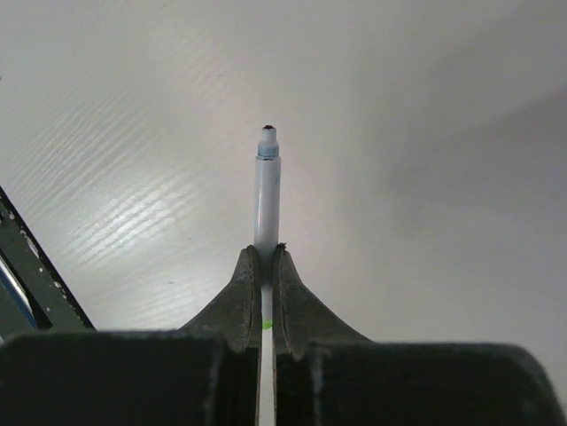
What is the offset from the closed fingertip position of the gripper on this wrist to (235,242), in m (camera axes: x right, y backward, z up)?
(-0.022, -0.068, 0.000)

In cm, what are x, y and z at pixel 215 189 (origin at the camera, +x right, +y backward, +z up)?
(-3.7, -21.0, 1.3)

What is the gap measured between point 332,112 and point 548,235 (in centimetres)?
10.4

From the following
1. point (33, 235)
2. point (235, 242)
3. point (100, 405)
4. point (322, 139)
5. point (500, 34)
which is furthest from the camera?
point (33, 235)

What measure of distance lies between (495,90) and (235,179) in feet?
0.41

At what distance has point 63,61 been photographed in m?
0.22

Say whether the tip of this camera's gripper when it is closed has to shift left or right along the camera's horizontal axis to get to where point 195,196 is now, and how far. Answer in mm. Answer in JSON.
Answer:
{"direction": "left", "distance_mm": 44}

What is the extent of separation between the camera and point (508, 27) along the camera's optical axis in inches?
5.51

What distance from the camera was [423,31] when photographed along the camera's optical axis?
0.492 ft

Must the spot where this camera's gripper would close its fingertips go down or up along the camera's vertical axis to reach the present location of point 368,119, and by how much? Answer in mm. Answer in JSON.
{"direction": "up", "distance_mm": 58}

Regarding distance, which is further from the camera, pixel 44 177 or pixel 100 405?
pixel 44 177

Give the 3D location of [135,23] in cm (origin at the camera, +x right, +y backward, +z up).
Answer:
(-7.6, -19.3, 9.7)

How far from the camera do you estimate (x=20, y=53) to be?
22.7cm

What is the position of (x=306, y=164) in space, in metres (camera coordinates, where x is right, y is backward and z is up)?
(0.011, -0.186, 0.023)

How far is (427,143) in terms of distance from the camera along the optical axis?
0.536 feet

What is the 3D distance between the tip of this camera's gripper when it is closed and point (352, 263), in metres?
0.06

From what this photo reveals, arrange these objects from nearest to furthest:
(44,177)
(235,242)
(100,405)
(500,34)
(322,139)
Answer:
1. (100,405)
2. (500,34)
3. (322,139)
4. (235,242)
5. (44,177)

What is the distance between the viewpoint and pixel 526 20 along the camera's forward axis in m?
0.14

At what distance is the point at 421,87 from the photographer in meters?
0.16

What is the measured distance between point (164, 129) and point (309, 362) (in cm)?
19.3

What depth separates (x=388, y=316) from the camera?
198mm

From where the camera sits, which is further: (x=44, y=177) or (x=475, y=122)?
(x=44, y=177)

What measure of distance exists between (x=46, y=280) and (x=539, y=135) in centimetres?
33.2

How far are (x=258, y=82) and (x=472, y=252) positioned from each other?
125 millimetres

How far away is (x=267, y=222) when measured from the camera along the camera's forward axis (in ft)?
0.43

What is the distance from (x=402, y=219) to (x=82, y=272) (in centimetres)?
23.0

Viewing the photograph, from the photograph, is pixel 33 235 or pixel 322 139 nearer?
pixel 322 139
